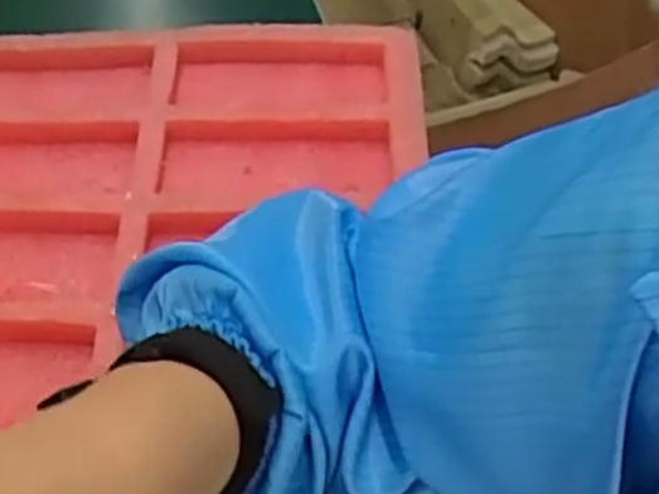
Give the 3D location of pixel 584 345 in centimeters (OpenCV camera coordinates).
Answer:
(7.2, 2.9, 29.6)

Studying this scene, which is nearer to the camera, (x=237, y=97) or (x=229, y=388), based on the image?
(x=229, y=388)

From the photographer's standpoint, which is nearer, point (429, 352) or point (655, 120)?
point (655, 120)

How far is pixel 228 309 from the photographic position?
35.8cm

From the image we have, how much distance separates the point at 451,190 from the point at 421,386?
2.88 inches

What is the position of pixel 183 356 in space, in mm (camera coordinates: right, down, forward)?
(-53, 39, 337)

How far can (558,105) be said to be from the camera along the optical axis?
3.526 feet

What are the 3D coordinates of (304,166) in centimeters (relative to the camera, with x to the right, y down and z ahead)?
(-1.8, -4.9, 59.3)

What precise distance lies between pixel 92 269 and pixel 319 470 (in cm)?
22.4

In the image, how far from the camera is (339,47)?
0.66m

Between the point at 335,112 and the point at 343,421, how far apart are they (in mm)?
288

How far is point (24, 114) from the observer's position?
59.9cm

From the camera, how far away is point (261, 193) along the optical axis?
0.59 metres

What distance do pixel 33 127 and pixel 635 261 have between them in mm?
425

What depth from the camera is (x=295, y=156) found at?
23.51 inches

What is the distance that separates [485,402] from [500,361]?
0.69 inches

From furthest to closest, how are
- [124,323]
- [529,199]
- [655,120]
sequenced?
1. [124,323]
2. [529,199]
3. [655,120]

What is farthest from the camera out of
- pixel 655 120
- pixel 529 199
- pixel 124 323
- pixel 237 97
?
pixel 237 97

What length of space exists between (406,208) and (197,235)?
0.21 m

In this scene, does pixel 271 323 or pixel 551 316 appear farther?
pixel 271 323

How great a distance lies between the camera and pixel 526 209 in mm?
322

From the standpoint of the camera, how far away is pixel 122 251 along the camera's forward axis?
53.5 centimetres

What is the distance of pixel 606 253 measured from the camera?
0.944 feet
